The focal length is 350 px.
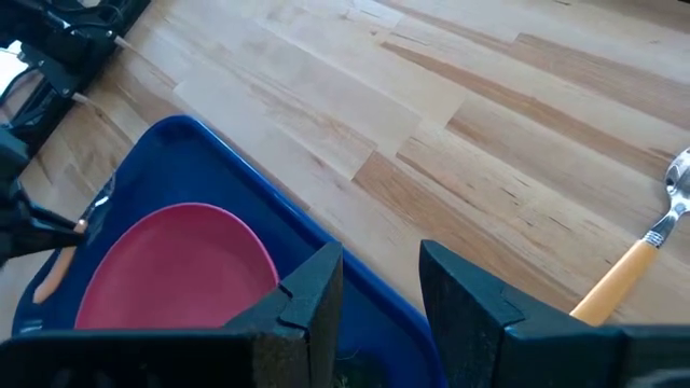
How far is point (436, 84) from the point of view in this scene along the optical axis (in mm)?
340

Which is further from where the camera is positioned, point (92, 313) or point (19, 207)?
point (92, 313)

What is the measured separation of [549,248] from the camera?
271 millimetres

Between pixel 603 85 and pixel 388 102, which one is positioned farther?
pixel 388 102

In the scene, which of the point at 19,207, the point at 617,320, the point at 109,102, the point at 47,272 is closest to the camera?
the point at 617,320

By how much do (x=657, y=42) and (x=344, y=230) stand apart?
0.997 feet

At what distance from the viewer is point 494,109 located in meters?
0.314

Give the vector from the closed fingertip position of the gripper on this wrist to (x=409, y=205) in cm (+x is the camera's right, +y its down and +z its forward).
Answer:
(4.1, -0.8, 20.9)

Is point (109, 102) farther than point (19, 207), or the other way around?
point (109, 102)

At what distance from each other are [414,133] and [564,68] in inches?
5.47

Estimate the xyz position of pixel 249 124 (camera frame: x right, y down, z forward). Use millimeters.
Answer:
(-120, -81, 409)

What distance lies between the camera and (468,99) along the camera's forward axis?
12.80 inches

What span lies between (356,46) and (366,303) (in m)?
0.270

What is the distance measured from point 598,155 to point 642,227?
6.2cm

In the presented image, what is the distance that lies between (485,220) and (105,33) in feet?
1.951

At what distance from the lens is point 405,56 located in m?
0.360

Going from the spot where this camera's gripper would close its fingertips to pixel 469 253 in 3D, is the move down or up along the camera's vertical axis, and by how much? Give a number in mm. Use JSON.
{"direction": "down", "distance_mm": 31}

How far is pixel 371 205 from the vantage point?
0.331m

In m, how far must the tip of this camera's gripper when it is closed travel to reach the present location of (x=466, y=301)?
0.038

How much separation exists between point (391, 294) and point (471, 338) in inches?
8.70

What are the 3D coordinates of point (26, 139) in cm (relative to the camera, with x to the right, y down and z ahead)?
(-49.6, -8.3, 52.8)

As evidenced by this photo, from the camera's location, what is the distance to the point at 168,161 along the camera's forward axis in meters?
0.434

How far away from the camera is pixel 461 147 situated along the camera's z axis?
1.035 feet

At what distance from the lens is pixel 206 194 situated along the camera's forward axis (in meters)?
0.400

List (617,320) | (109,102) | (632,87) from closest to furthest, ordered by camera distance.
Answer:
(617,320), (632,87), (109,102)

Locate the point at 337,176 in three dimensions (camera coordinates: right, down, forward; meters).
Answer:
(-0.014, -0.018, 0.352)

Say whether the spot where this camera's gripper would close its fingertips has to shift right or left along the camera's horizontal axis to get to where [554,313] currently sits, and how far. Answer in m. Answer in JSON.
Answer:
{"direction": "right", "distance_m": 0.027}
